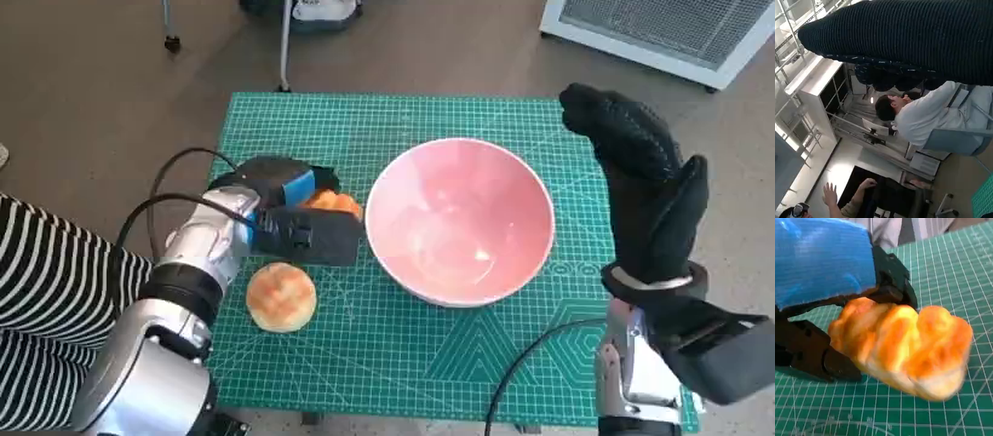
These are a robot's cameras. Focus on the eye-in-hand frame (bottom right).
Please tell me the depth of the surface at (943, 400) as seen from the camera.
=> 11.7 centimeters from the camera.
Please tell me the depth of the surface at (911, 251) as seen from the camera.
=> 26.4 centimeters from the camera.
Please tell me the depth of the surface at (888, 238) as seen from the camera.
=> 125.7 centimeters from the camera.
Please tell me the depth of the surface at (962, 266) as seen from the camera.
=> 20.3 centimeters from the camera.
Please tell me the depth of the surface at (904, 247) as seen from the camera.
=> 27.9 centimeters from the camera.
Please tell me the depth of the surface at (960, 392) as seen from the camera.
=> 11.8 centimeters from the camera.
